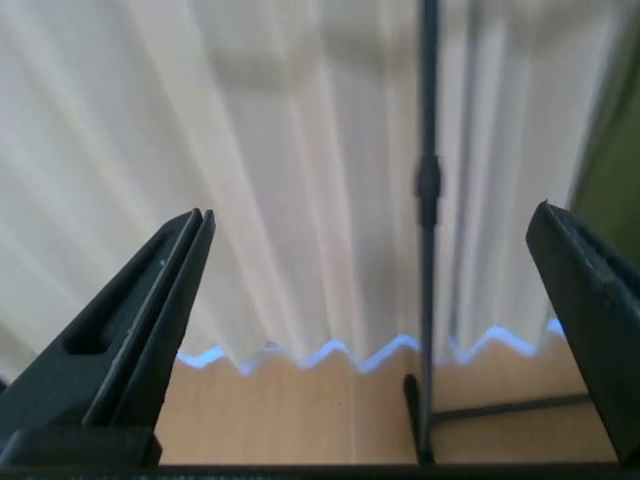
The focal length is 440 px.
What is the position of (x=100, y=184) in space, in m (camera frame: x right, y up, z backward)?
(-0.427, 0.109, -0.861)

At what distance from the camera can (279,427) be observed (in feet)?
3.82

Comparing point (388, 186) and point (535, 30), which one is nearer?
point (535, 30)

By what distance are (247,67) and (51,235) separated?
2.030 ft

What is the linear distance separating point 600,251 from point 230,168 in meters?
0.74

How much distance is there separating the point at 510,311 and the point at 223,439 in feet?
2.75

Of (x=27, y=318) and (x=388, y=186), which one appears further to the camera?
(x=27, y=318)

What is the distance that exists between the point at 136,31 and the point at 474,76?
521 mm

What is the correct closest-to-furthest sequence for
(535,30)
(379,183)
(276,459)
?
1. (535,30)
2. (379,183)
3. (276,459)

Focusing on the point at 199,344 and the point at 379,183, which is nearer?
the point at 379,183

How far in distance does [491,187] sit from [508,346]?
1.954 feet

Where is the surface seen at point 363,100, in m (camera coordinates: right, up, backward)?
(0.073, 0.235, -0.725)

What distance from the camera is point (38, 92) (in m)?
0.73

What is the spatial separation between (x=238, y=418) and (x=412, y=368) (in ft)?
1.65

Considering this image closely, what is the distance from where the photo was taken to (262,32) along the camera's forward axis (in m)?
0.66

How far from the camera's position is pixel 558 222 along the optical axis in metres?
0.14

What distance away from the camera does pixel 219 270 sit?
1034 millimetres

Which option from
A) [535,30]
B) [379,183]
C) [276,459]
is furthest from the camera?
[276,459]

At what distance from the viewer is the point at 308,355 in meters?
1.24

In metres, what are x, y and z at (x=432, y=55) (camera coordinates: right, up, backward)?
(0.106, 0.173, -0.400)

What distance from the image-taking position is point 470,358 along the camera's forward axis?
1196 millimetres

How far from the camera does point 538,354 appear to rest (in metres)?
1.17

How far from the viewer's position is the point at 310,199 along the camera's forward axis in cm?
91.0
